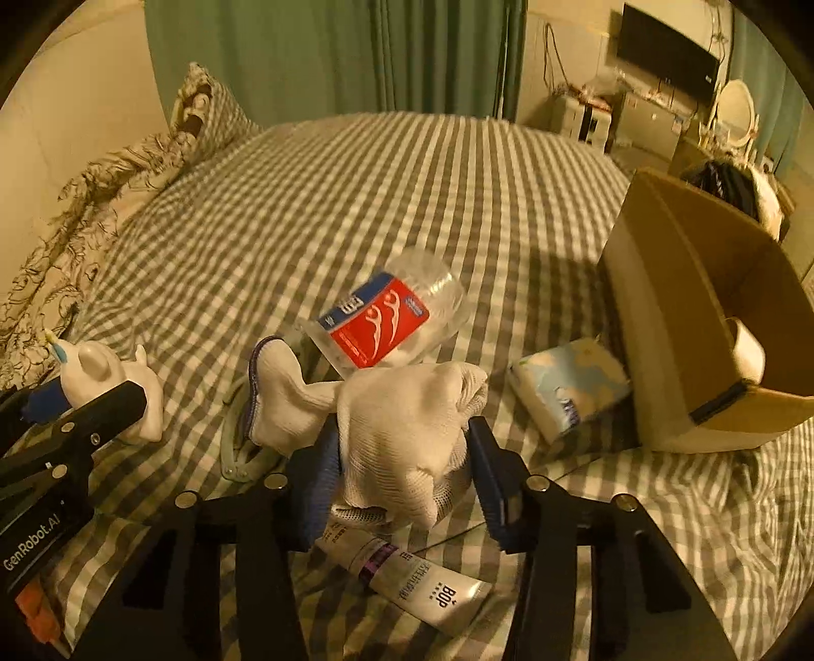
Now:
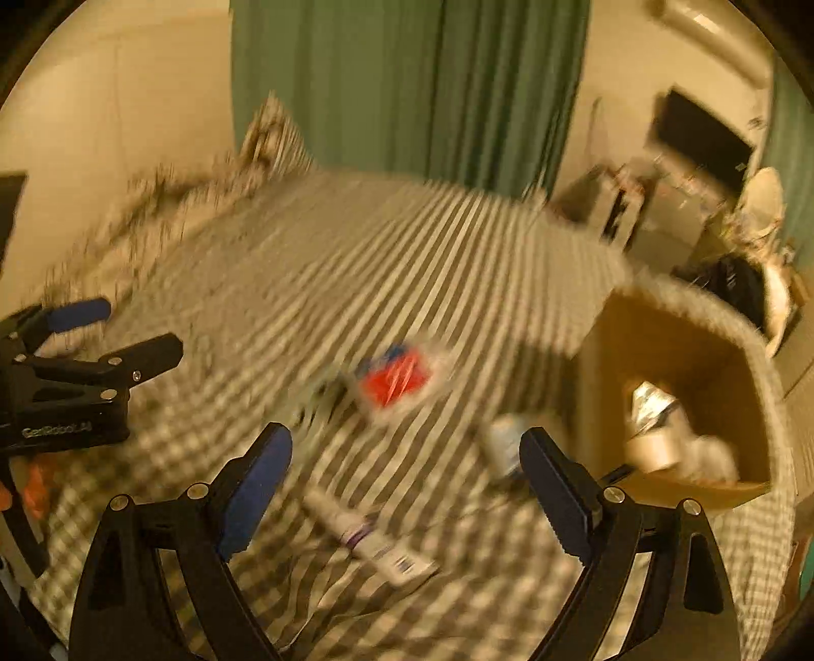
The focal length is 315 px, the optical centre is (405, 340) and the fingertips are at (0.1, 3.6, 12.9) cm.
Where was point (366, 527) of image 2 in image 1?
[383, 546]
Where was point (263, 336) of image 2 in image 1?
[208, 312]
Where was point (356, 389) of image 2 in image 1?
[330, 350]
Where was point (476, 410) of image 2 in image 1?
[497, 350]
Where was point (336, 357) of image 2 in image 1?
[298, 316]
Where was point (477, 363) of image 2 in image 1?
[483, 290]
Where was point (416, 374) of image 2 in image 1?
[406, 317]
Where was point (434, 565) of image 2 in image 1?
[483, 587]
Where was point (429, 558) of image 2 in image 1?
[473, 579]
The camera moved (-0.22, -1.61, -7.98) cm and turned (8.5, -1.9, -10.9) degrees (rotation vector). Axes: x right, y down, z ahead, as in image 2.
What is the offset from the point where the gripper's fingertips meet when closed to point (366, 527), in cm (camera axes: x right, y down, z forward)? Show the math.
Same point in image 1: (383, 546)
Lens distortion: significant, but it mostly cancels in the depth
Without the rotation = (383, 546) rotated by (-8.5, 1.9, 10.9) degrees = (344, 611)
Disparity in y = 611 − 527 = 84 px
Pixels from centre = 611 − 340 = 271 px
Depth = (focal length × move down − pixels from centre × move ahead) ÷ disparity = (315 × (-1.61) − 271 × (-7.98)) ÷ 84 = (-507.15 − (-2162.58)) ÷ 84 = 1655.43 ÷ 84 = 19.7 cm
Right of the camera ≈ -2.8 cm
Down from the camera ≈ 13.5 cm
Offset = (right, down, depth) − fingertips = (-2.8, 13.5, 19.7) − (0.1, 3.6, 12.9) = (-2.9, 9.9, 6.8) cm
Is that point where the fingertips would close? no
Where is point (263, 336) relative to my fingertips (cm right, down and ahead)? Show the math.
Same point in image 1: (208, 312)
Lens distortion: too large to triangulate
Depth by eye ≈ 32.3 cm
Right of the camera ≈ -15.8 cm
Down from the camera ≈ -0.4 cm
Offset = (right, down, depth) − fingertips = (-15.8, -0.4, 32.3) − (0.1, 3.6, 12.9) = (-15.9, -4.0, 19.4) cm
Is that point where the fingertips would close? no
